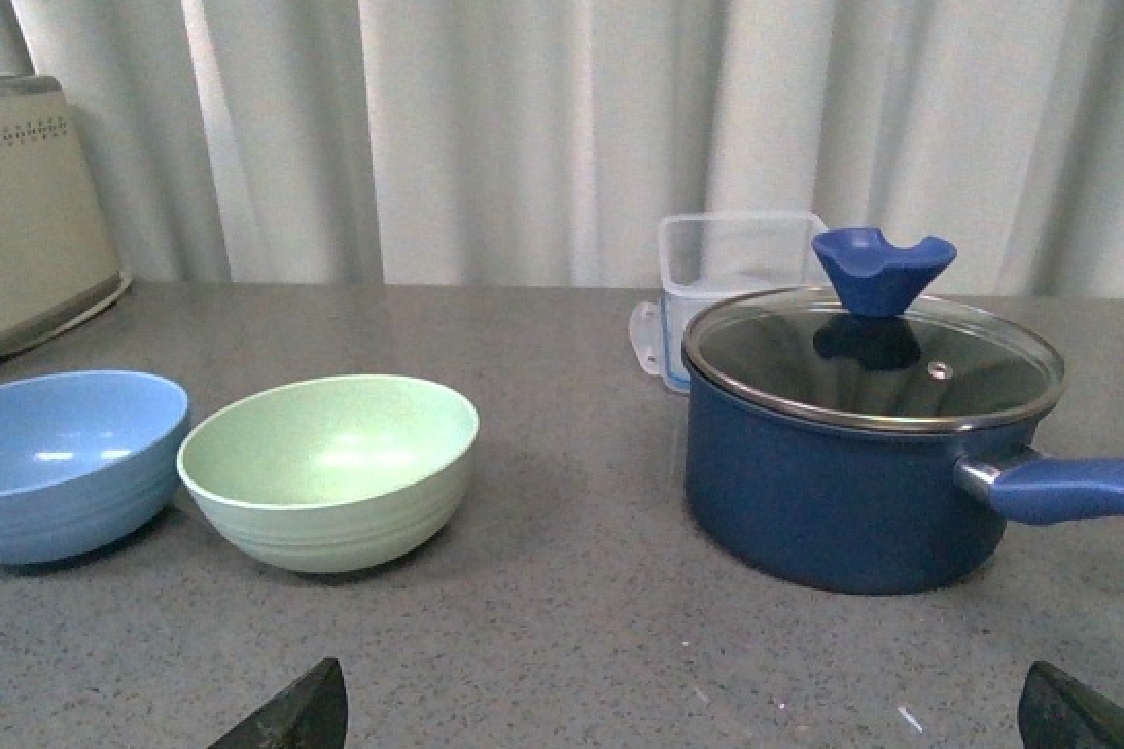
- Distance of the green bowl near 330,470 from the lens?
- about 42.3 centimetres
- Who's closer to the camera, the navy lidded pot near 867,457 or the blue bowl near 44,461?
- the navy lidded pot
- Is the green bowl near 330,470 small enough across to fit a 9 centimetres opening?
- no
